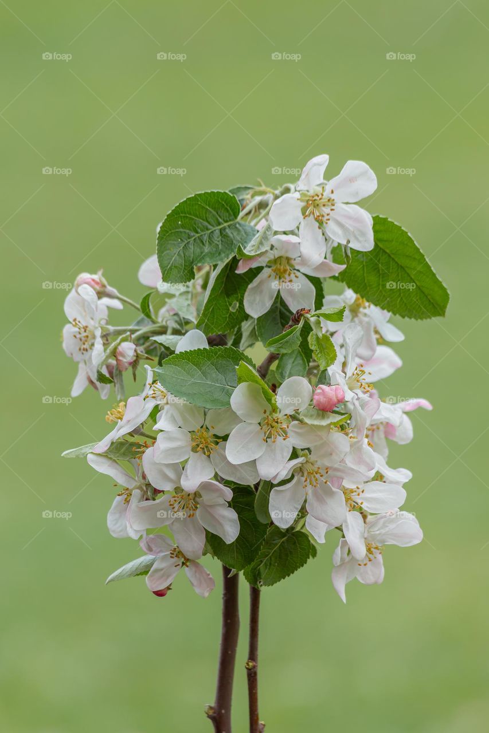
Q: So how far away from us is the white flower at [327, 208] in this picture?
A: 45.7 cm.
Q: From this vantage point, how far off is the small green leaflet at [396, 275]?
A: 49.1 cm.
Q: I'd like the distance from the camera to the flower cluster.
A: 43.3 cm.
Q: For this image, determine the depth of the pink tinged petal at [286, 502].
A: 43.3 cm.
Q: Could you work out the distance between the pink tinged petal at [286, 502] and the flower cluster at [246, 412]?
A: 3.7 cm.
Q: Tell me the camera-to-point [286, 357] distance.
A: 45.1 cm.
